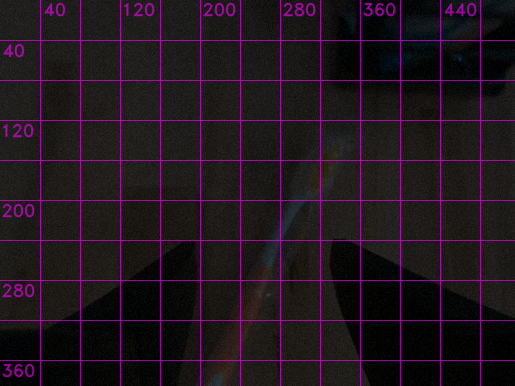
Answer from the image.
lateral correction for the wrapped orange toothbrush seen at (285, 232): right
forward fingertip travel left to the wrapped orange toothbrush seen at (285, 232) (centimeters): 5
